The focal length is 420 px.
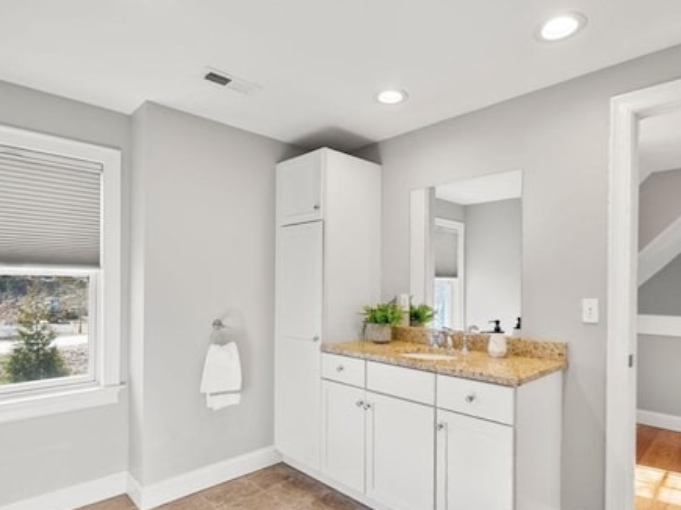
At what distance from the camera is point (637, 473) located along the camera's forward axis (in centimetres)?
263

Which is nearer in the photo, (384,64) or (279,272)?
(384,64)

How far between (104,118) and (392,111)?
5.63 ft

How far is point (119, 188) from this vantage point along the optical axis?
8.80 ft

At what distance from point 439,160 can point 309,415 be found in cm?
183

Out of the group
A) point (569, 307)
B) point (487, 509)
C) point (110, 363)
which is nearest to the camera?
point (487, 509)

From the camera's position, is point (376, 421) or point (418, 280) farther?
point (418, 280)

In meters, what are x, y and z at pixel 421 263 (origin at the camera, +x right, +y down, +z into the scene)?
(0.55, 0.06, 2.76)

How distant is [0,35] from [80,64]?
0.97 feet

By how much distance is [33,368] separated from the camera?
2456 mm

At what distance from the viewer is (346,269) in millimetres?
2814

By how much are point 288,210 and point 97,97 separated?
4.06 ft

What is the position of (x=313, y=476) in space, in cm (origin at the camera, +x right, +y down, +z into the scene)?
(-17, 146, 272)

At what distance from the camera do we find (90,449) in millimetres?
2520

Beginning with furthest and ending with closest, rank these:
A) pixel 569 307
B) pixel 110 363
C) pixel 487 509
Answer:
pixel 110 363
pixel 569 307
pixel 487 509

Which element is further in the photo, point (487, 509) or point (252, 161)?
point (252, 161)

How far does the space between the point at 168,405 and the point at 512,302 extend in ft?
6.91

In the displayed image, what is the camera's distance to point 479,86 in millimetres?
2208

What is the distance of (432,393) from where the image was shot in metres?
1.95

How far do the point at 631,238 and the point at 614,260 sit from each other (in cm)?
12

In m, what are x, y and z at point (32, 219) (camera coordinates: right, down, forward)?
(-1.66, -0.18, 2.45)

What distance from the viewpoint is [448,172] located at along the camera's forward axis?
2.62m

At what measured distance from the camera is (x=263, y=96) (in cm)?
245
